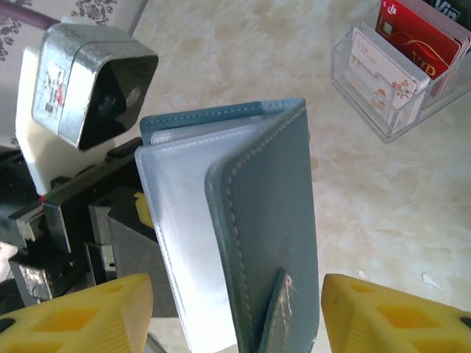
Q: Annotating this image, I draw a line starting at the red credit card at (424,43) and ending at the gripper. Does it head right or left?
A: left
Q: Does the red credit card at (424,43) fall inside the right half of the frame?
A: yes
